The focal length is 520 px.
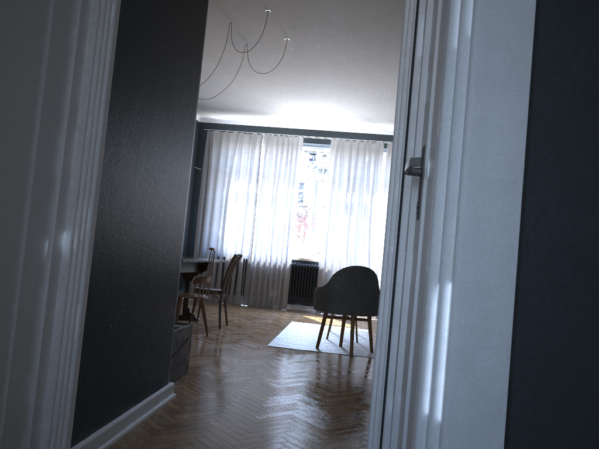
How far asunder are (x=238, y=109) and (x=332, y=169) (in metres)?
1.72

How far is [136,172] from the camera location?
2189 millimetres

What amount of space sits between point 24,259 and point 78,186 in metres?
0.30

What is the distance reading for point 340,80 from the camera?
625cm

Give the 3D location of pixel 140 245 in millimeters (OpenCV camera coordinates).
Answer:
(-705, 55, 2304)

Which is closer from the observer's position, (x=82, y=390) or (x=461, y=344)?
(x=461, y=344)

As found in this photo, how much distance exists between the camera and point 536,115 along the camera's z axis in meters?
0.68

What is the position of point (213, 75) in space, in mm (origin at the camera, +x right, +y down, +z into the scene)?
(-1071, -1963, 6480)

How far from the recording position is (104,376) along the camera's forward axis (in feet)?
6.77

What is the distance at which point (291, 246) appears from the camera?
27.0 ft

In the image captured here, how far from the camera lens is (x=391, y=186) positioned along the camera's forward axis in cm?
164

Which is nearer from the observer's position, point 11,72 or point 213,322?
point 11,72

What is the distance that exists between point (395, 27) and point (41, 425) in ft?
14.1

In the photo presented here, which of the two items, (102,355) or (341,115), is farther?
(341,115)

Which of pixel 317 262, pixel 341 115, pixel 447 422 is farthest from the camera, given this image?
pixel 317 262

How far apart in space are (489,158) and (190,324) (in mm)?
2993

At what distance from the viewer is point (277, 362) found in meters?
4.07

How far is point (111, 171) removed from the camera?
1971 mm

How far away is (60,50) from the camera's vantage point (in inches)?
63.6

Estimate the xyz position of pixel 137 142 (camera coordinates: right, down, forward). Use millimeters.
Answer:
(-680, -378, 2179)

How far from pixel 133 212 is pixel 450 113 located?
176cm

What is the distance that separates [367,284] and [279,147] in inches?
165

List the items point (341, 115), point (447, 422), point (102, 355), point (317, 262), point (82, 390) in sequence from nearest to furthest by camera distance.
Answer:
point (447, 422), point (82, 390), point (102, 355), point (341, 115), point (317, 262)
